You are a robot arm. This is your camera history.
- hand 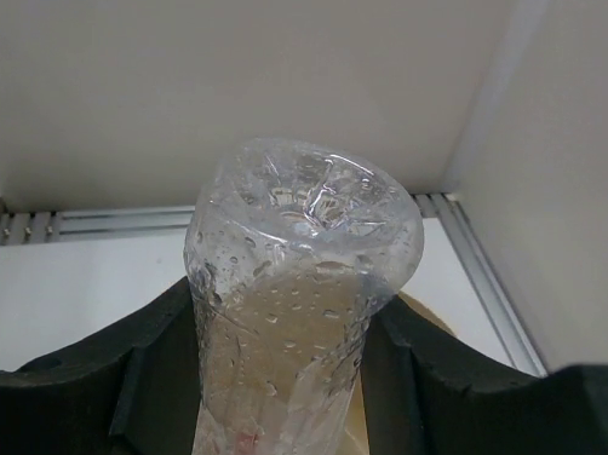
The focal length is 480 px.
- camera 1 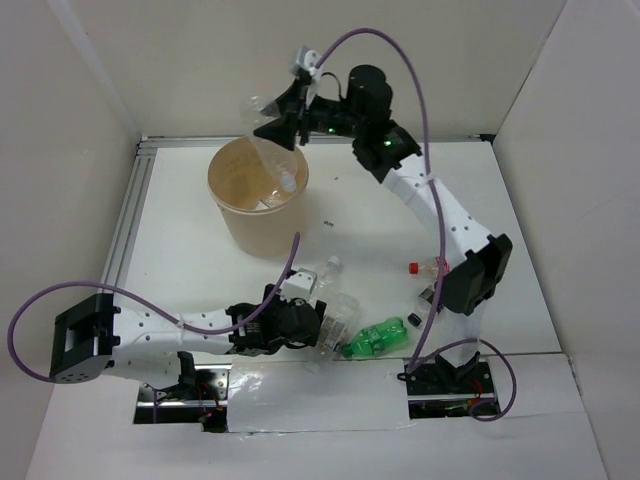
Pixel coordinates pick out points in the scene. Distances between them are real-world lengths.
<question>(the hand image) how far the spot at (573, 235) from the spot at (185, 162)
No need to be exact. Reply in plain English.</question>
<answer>Close to 22 inches.</answer>
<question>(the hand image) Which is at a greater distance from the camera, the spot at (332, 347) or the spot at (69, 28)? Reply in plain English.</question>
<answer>the spot at (69, 28)</answer>
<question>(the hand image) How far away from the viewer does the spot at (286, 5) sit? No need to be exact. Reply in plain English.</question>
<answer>Approximately 23 inches.</answer>
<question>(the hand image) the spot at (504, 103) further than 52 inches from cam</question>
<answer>no</answer>
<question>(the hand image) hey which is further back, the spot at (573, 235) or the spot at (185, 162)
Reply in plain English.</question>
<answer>It would be the spot at (185, 162).</answer>
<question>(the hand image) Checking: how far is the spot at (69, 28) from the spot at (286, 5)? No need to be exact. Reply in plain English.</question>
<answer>roughly 10 inches</answer>
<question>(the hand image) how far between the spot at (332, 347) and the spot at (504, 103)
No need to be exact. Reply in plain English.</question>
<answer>roughly 28 inches</answer>
